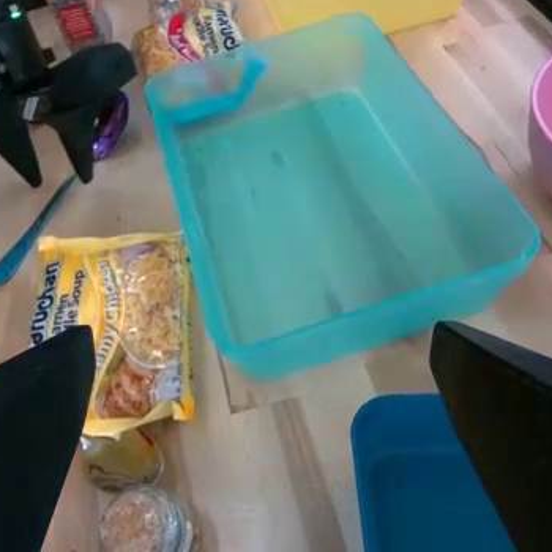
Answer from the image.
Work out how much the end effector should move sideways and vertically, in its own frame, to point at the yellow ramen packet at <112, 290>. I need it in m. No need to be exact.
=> Left by 0.08 m, then down by 0.08 m
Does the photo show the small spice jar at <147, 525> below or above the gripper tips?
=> Below
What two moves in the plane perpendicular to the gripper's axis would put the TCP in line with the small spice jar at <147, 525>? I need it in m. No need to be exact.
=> Left by 0.05 m, then down by 0.15 m
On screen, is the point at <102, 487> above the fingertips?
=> No
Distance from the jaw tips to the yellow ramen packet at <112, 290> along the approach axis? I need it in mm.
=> 208 mm
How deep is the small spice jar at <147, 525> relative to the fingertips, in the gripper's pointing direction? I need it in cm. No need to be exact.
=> 9 cm
